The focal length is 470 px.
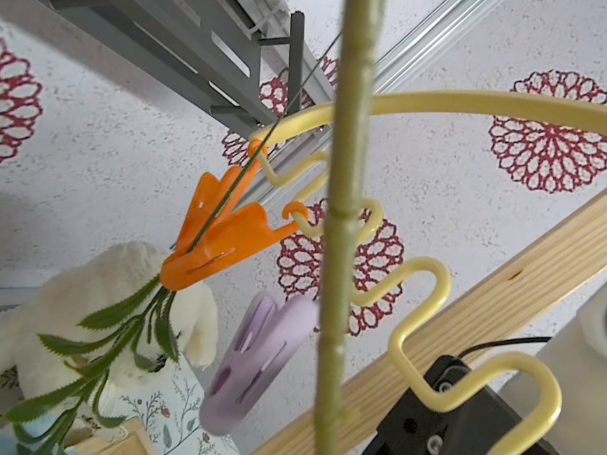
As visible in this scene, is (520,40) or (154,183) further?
(520,40)

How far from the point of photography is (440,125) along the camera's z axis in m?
0.71

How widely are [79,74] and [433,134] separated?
19.35 inches

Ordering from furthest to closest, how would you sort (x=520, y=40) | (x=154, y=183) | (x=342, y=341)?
(x=520, y=40) > (x=154, y=183) > (x=342, y=341)

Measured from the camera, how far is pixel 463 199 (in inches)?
27.36

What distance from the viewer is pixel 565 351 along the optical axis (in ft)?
0.57

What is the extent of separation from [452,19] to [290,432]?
585mm

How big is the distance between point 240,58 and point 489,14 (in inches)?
18.82

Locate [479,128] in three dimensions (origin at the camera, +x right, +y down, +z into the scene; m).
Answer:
(0.267, -0.140, 0.695)

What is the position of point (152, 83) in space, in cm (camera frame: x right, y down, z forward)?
(-14.6, -13.2, 47.6)

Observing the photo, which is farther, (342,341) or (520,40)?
(520,40)

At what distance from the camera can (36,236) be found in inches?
21.73

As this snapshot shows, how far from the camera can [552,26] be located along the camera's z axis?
0.68 metres

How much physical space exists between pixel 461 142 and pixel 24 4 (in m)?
0.56

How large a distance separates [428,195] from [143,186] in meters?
0.41

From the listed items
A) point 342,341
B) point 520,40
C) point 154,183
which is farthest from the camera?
point 520,40

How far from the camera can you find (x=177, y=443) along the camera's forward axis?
59.2 cm

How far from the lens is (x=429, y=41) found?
2.299 feet

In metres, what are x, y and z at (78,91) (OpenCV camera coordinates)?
(-0.195, -0.112, 0.430)

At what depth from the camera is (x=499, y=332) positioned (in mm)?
376

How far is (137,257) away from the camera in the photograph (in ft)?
1.28

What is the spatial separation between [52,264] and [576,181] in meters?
0.71
